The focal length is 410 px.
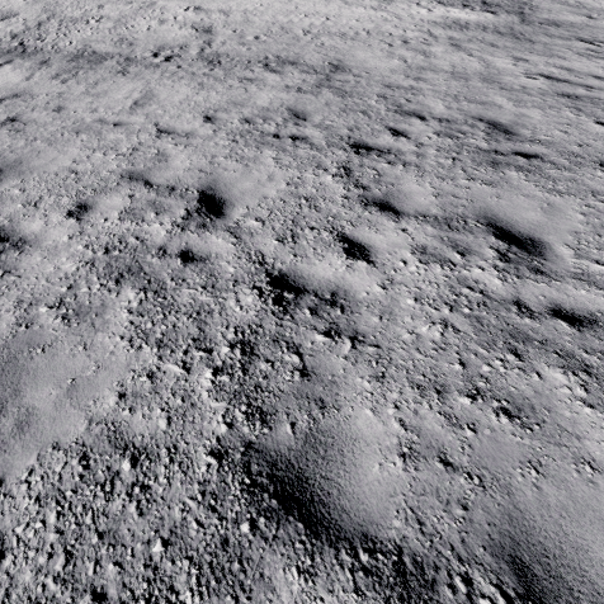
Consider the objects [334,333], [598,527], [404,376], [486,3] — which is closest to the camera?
[598,527]

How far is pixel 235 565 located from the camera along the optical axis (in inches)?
94.8

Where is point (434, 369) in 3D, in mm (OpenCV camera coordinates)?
(1119, 562, 3442)

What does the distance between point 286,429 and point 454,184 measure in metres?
4.72

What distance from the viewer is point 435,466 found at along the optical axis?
2.80 metres

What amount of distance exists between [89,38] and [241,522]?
19.3 meters

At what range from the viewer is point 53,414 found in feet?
10.6

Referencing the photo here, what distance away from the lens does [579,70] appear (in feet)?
35.3

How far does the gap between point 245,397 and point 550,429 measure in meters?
2.27

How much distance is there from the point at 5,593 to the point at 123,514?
2.12 feet

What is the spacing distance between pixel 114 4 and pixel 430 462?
2548cm

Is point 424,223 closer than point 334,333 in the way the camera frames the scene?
No

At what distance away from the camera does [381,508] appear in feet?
8.56

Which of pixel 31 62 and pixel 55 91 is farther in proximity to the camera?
pixel 31 62

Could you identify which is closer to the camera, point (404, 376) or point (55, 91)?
point (404, 376)

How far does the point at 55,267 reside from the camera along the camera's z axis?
484 cm

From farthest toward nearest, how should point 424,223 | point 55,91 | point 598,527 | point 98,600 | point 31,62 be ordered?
point 31,62, point 55,91, point 424,223, point 598,527, point 98,600

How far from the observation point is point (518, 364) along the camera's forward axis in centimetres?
345

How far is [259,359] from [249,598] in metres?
1.71

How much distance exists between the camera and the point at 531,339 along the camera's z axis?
3.67 metres

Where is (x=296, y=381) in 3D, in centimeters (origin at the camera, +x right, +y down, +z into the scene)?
(-4, 65, 341)

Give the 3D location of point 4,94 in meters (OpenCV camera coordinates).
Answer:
(-8.14, -5.71, 10.92)

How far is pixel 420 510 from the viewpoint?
102 inches
